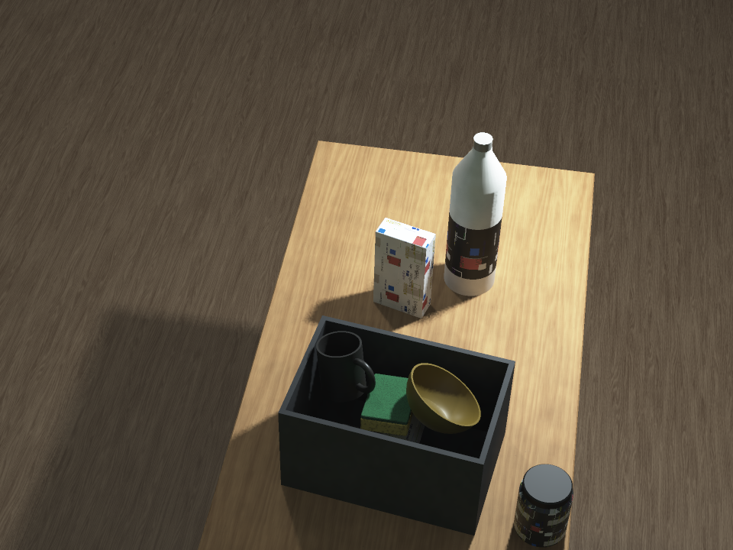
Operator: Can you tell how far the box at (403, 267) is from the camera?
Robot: Around 2.28 m.
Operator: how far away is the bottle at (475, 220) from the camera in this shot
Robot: Approximately 2.26 m.
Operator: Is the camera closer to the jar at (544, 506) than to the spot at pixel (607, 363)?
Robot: yes
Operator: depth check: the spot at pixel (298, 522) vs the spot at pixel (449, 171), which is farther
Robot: My answer is the spot at pixel (449, 171).
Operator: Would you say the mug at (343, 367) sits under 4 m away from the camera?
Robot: yes
